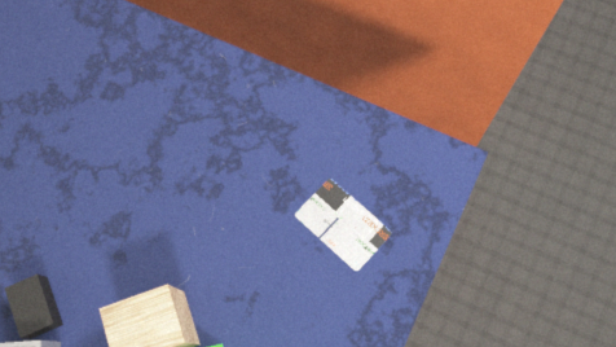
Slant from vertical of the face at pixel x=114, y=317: 90°
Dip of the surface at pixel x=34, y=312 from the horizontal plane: 0°
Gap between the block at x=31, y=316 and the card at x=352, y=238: 0.255 meters
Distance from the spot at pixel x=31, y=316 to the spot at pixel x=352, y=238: 0.321 meters
